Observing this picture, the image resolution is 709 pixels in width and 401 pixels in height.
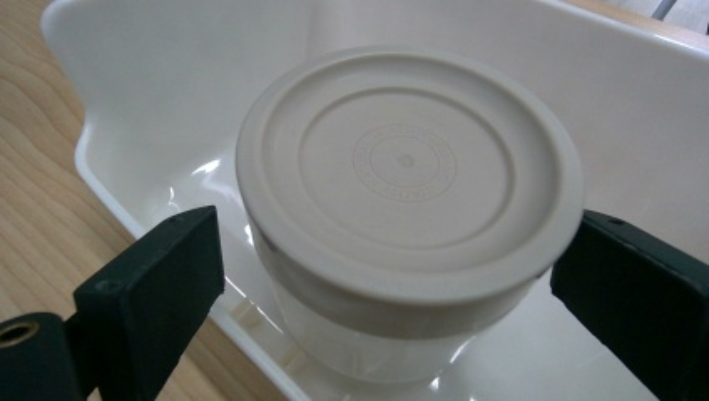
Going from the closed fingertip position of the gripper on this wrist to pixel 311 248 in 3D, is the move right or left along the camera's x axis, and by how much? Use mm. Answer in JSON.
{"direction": "left", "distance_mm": 17}

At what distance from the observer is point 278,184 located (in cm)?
7.7

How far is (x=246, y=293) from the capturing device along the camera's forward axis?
153mm

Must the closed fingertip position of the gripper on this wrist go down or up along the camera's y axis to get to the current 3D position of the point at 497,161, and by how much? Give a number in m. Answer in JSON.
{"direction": "up", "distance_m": 0.018}

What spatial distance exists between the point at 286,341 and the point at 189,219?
80mm

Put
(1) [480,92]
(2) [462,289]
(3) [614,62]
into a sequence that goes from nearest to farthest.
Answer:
1. (2) [462,289]
2. (1) [480,92]
3. (3) [614,62]

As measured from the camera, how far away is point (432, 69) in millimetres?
102

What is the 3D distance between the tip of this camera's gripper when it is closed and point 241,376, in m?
0.081

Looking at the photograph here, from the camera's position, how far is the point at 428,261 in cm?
6.9

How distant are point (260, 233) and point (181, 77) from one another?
0.122 meters

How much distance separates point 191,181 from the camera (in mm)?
185

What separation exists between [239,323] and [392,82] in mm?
109

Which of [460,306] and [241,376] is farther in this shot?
[241,376]

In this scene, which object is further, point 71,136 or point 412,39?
point 71,136

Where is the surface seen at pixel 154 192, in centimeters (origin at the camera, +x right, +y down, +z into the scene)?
(-9.6, -0.4, 17.4)

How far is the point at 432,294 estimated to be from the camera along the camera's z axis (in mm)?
62

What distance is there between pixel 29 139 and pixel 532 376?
0.923ft

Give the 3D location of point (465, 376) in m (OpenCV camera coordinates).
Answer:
(0.043, 0.066, 0.136)

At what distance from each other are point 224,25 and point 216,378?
0.148m

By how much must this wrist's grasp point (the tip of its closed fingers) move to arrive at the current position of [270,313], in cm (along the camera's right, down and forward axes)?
(-4.3, 3.7, 3.6)

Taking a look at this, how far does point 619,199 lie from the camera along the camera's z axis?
5.70 inches

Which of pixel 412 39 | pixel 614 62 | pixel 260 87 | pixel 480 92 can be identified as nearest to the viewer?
pixel 480 92

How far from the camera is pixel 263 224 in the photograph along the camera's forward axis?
0.226 feet

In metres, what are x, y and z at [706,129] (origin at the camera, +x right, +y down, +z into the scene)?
(0.114, -0.023, 0.116)

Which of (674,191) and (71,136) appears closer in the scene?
(674,191)

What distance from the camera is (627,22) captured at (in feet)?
0.954

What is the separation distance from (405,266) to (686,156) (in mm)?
121
